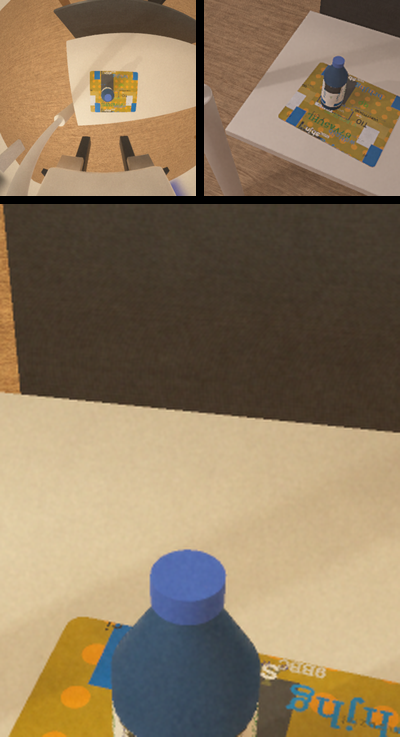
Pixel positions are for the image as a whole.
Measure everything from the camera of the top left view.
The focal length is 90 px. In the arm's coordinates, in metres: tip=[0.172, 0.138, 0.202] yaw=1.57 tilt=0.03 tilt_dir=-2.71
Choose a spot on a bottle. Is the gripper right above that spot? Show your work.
Bottle: pixel (107, 96)
Where the gripper would land: (105, 97)
Error right in the picture ≈ 0.009 m
Error up in the picture ≈ 0.005 m
Picture right, in the arm's axes = (cos(yaw), sin(yaw)) = (cos(1.57), sin(1.57)) = (0.001, 1.000)
Picture up, in the arm's axes = (-sin(yaw), cos(yaw)) = (-1.000, 0.001)
Move = error right × picture right + error up × picture up = 0.009 × (0.001, 1.000) + 0.005 × (-1.000, 0.001) = (-0.005, 0.009) m
Target = tip + move = (0.172, 0.138) + (-0.005, 0.009) = (0.167, 0.147) m
Distance to move = √((-0.005)² + 0.009²) = 0.010 m
Lined up (within 0.02 m)? 0.010 < 0.02, so yes
